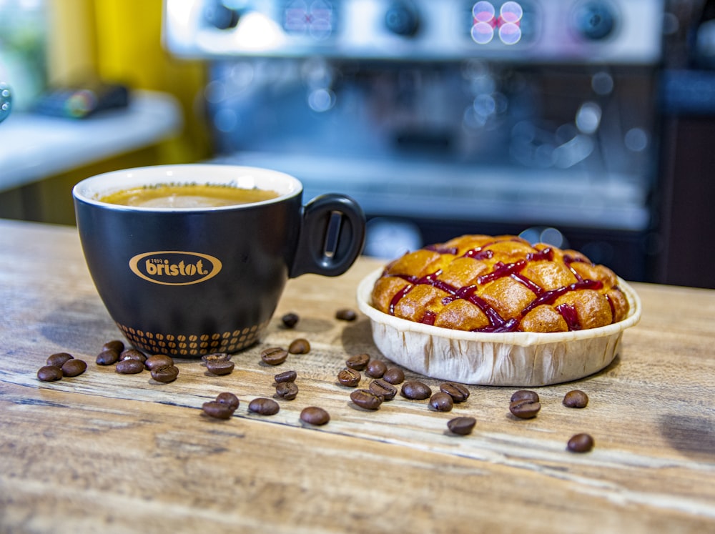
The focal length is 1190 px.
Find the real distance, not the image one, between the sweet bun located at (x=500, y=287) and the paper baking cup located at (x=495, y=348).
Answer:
About 27 millimeters.
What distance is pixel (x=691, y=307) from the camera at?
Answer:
Roughly 572 millimeters.
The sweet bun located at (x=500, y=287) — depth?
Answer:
Maybe 481 millimeters.
